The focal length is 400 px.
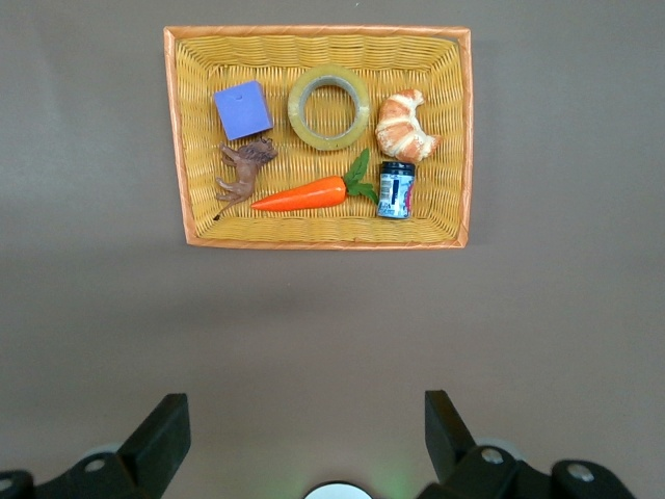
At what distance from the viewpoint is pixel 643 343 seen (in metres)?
0.653

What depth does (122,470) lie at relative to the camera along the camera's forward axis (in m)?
0.101

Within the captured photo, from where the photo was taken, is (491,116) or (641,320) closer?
(491,116)

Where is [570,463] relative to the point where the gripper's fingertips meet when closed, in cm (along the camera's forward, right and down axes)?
(-6.3, 7.0, -0.6)

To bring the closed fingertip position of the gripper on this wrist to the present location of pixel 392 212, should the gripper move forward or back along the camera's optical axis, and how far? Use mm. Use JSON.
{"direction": "forward", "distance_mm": 412}

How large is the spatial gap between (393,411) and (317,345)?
173 millimetres

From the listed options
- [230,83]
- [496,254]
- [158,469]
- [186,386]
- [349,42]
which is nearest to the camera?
[158,469]

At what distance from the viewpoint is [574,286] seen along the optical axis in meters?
0.635

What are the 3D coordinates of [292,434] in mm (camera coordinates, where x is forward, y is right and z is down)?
(684, -72, 312)

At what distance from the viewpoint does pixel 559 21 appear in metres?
0.564

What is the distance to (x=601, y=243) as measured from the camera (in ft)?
2.042

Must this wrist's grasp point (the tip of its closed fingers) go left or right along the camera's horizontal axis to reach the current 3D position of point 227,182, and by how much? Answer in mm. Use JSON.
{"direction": "left", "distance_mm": 147}

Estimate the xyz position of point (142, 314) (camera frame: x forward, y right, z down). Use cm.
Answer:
(64.5, -31.0, 10.2)

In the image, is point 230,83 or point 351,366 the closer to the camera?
point 230,83

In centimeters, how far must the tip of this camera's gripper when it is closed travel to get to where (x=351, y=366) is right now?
51.5

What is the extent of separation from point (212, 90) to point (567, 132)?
526 millimetres

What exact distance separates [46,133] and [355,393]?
2.060 feet

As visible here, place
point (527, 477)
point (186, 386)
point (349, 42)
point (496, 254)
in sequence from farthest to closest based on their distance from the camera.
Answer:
point (186, 386) → point (496, 254) → point (349, 42) → point (527, 477)

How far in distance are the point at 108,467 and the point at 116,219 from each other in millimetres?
596

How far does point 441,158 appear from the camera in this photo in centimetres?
58.3

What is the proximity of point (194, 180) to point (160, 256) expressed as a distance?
0.148m

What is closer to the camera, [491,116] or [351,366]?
[491,116]

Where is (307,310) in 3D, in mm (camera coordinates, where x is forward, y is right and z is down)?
(643, -44, 94)

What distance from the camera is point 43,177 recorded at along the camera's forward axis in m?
0.607

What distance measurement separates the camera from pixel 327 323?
2.125 feet

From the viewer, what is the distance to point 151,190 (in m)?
0.610

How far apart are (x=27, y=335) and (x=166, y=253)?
277mm
